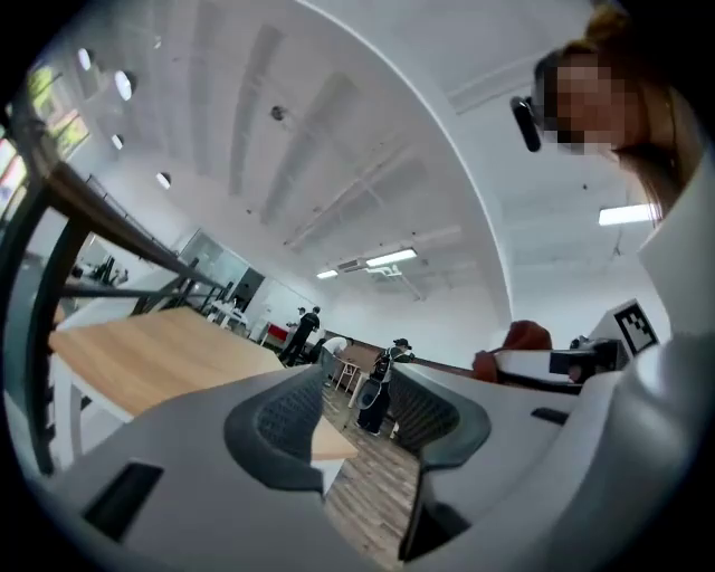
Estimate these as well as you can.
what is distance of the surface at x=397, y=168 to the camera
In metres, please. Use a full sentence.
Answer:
The surface at x=397, y=168 appears at a camera distance of 2.25 meters.
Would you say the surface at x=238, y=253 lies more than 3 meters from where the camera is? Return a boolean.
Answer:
True
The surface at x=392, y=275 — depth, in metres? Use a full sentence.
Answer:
The z-distance from the camera to the surface at x=392, y=275 is 3.64 meters.
